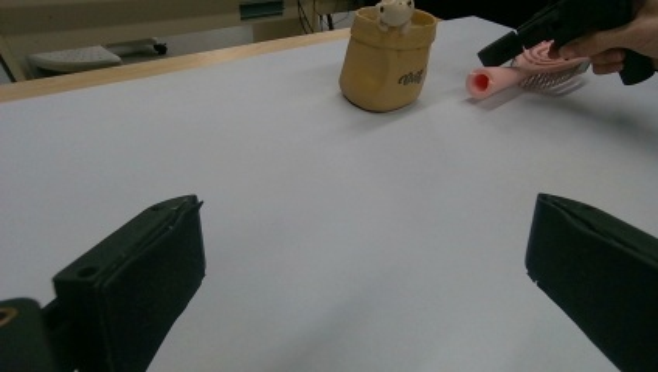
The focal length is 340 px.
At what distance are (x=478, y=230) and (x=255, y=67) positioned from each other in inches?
11.75

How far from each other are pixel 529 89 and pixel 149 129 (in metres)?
0.408

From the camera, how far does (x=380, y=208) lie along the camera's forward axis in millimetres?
222

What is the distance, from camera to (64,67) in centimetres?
150.1

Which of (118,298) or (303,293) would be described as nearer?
(118,298)

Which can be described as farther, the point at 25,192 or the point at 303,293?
the point at 25,192

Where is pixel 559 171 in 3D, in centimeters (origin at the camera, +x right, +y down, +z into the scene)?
(18.6, -1.2, 27.1)

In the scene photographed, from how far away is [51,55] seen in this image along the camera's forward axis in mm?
1489

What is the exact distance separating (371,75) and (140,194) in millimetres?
207

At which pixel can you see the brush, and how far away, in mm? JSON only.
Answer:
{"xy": [512, 75], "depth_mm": 356}

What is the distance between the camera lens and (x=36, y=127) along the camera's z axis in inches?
10.34

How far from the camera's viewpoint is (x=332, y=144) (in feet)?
0.904

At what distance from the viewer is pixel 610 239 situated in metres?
0.068

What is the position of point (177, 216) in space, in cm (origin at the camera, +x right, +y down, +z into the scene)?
(-3.5, 0.7, 7.7)

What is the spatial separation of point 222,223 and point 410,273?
11.3 centimetres

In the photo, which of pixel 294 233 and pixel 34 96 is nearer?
pixel 294 233

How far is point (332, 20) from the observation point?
1.975 m

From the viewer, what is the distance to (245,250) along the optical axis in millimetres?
188
